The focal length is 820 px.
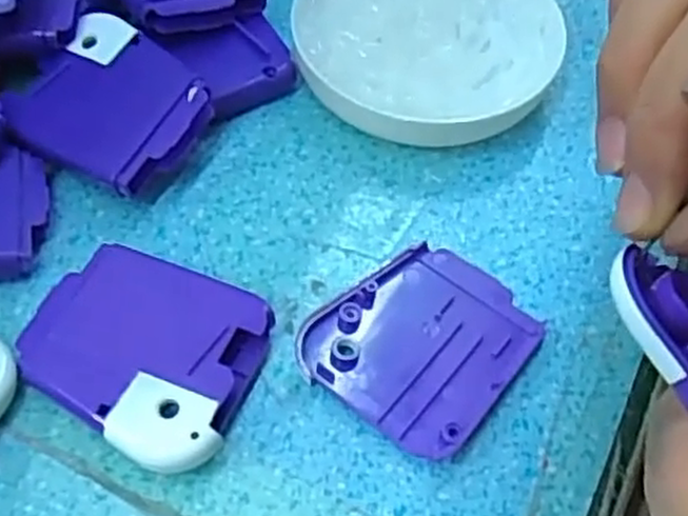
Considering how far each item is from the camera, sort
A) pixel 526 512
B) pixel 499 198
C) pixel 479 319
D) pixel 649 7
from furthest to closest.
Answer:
pixel 499 198 > pixel 479 319 > pixel 526 512 > pixel 649 7

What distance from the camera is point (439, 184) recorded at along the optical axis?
0.266 meters

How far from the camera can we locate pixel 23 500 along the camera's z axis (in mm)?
205

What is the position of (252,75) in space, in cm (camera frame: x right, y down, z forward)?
(-3.1, -6.1, 27.2)

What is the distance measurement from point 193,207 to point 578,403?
0.129 meters

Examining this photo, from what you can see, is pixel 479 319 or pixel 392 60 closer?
pixel 479 319

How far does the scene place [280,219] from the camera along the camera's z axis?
25.5 cm

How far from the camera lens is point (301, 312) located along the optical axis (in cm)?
23.9

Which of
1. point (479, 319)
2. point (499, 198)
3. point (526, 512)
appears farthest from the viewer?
point (499, 198)

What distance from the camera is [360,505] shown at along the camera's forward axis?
209 millimetres

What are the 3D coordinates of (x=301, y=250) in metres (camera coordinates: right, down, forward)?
(-0.013, -0.002, 0.249)

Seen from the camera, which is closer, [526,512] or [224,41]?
[526,512]

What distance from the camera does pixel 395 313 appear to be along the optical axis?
0.233 metres

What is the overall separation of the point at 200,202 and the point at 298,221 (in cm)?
3.2

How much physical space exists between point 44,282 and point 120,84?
0.218 feet

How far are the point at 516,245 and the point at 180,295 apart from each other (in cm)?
10.4

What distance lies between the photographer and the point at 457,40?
0.945 feet

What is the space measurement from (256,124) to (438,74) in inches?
2.52

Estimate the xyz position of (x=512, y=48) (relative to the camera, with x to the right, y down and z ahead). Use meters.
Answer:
(0.060, -0.075, 0.293)

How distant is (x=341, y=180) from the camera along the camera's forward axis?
26.4 centimetres

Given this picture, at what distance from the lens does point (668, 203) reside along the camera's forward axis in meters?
0.149

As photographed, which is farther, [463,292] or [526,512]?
[463,292]

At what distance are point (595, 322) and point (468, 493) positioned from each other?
0.066 metres
